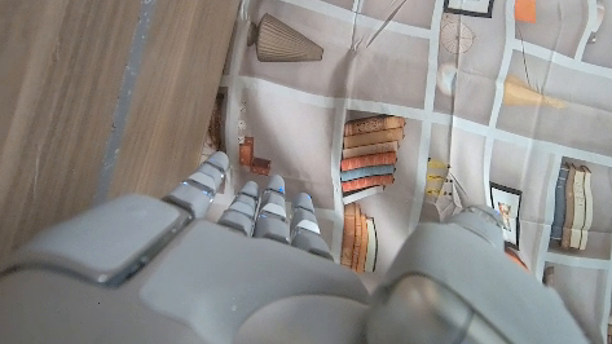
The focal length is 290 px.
what depth is the spot at pixel [136, 189] at
[1] 81.5cm [2] 16.8cm [3] 28.4cm [4] 48.1cm
3
What's the distance from my viewpoint to the spot at pixel [610, 118]?
[1] 58.7cm [2] 98.4cm
1
Is the spot at pixel [224, 118] at a shallower depth than the spot at pixel [557, 105]?
[1] Yes [2] No
1
How far off is the spot at pixel [502, 17] from whoever took this picture?
[1] 86.8cm [2] 55.5cm
2
How far from the camera would you say the spot at pixel [238, 32] is?
[1] 27.5cm [2] 87.9cm [3] 49.1cm
3
What is the Euclidean distance between the spot at pixel [224, 118] and the spot at pixel [502, 17]?
[1] 28.8cm [2] 55.2cm
2
camera to the spot at pixel [245, 17] distance pls
[1] 49.4cm [2] 161.9cm [3] 89.4cm [4] 292.9cm
1
